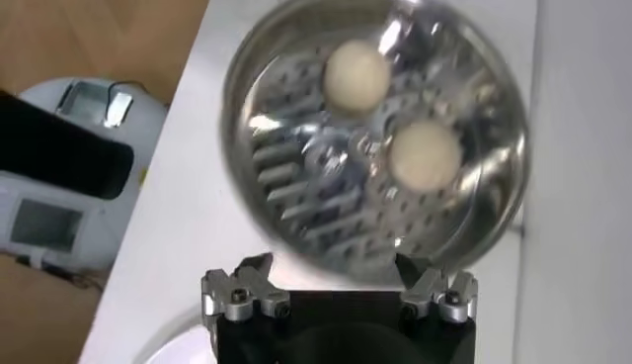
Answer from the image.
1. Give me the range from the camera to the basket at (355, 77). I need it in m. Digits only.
0.339
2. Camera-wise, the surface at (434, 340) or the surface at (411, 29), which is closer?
surface at (434, 340)
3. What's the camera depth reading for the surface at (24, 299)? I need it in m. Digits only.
1.027
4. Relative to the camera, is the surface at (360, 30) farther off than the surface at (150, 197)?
no
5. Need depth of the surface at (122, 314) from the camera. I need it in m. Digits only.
0.428
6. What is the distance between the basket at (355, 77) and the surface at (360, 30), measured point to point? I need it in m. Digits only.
0.074
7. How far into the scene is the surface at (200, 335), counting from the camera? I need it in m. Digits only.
0.425
